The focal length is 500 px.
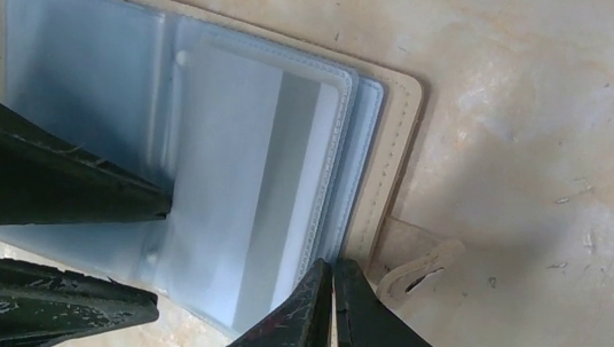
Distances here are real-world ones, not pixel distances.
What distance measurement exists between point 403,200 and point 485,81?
3.9 cm

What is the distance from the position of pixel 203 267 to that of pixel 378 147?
7.5cm

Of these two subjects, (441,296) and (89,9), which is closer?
(441,296)

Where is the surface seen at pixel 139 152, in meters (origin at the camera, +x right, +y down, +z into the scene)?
(-0.057, -0.007, 0.175)

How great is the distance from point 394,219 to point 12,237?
6.71 inches

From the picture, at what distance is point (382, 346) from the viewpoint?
8.0 cm

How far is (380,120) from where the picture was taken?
139mm

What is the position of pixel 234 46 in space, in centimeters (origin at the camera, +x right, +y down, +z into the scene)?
(-2.2, -3.8, 15.3)

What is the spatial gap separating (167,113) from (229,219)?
40mm

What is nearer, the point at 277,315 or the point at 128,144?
the point at 277,315

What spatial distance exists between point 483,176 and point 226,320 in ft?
0.33

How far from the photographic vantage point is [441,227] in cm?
13.7

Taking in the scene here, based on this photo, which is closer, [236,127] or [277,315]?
[277,315]

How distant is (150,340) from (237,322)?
51 millimetres

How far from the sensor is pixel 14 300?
5.21 inches

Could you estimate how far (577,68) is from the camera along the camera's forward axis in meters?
0.12

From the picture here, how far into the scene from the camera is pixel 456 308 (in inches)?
5.46

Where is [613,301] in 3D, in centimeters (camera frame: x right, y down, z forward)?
(7.9, 3.3, 11.9)

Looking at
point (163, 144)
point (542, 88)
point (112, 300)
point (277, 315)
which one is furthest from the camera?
point (163, 144)

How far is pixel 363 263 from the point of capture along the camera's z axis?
0.15 m

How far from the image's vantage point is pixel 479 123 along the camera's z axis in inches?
5.04

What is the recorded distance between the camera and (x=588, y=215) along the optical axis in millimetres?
119

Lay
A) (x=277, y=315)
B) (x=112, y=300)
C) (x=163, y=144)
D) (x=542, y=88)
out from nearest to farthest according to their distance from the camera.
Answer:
(x=277, y=315) → (x=542, y=88) → (x=112, y=300) → (x=163, y=144)
